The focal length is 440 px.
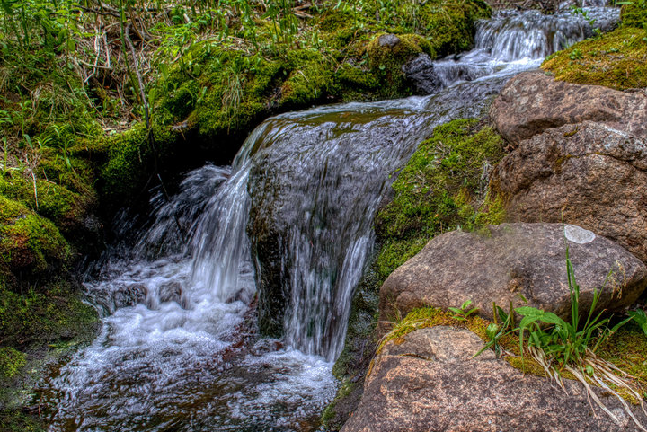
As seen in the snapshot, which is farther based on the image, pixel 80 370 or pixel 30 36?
pixel 30 36

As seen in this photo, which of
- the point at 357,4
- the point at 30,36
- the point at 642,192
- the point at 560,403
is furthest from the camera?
the point at 357,4

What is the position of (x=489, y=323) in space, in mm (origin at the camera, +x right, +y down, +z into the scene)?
(808, 526, 2103)

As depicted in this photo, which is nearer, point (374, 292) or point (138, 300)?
point (374, 292)

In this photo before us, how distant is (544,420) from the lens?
5.70ft

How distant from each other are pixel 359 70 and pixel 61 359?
496 cm

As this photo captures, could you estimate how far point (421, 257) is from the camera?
2.59 m

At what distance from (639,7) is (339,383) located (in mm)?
3789

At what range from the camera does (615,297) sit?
2029 mm

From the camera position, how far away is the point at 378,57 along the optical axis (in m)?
6.18

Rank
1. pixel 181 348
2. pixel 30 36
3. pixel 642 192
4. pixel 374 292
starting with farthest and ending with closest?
pixel 30 36, pixel 181 348, pixel 374 292, pixel 642 192

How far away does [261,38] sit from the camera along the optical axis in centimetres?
645

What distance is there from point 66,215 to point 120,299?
1.04 meters

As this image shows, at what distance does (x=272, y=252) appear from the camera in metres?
3.99

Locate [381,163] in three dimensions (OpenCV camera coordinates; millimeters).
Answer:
(494, -443, 3712)

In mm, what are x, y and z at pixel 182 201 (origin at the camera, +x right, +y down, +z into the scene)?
(-1828, -186, 5681)

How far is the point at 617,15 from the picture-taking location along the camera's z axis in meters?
6.69

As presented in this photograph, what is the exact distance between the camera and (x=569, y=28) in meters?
6.77

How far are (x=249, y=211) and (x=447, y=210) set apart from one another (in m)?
2.28

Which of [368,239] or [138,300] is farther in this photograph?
[138,300]

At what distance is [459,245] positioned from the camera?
8.25 ft

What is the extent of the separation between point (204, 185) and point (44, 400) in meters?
3.26

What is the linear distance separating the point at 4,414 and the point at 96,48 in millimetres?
4916
